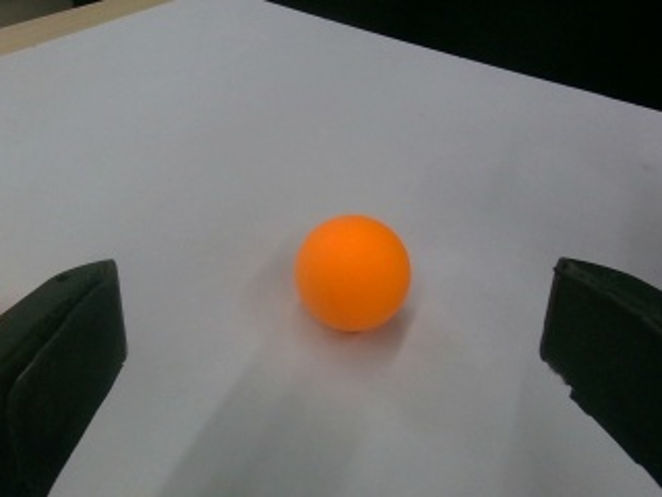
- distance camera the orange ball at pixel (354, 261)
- approx. 141 mm
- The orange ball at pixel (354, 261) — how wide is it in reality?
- approx. 36 mm
